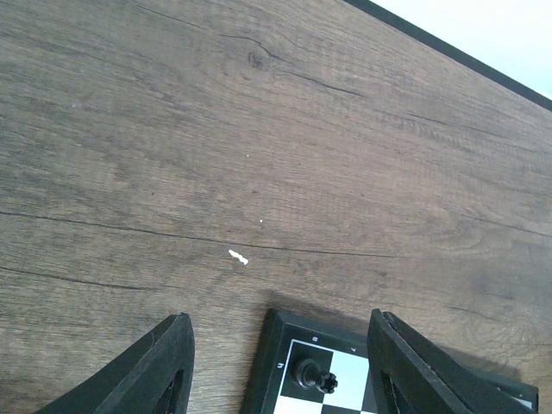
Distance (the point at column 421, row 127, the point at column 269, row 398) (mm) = 266
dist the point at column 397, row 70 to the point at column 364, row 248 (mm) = 176
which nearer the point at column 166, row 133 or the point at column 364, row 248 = point at column 166, row 133
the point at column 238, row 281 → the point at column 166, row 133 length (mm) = 104
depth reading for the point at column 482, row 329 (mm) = 313
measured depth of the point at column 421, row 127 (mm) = 320
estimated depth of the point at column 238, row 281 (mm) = 217
